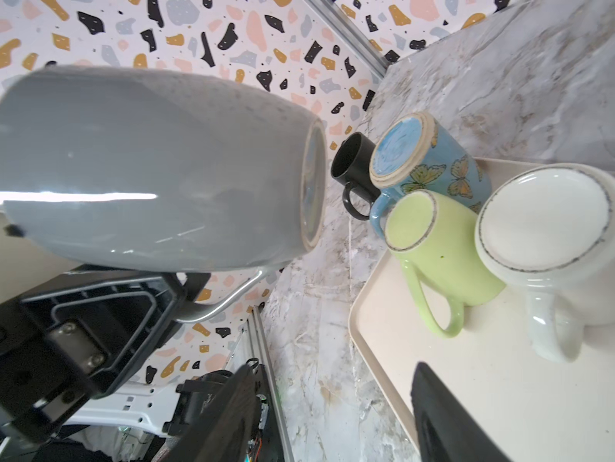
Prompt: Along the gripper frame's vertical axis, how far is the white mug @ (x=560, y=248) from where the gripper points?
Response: Up: 0.5 inches.

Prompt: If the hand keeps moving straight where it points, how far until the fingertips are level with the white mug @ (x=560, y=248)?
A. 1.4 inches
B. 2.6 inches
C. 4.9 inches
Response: B

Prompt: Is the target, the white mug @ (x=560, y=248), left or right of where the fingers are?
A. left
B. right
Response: B

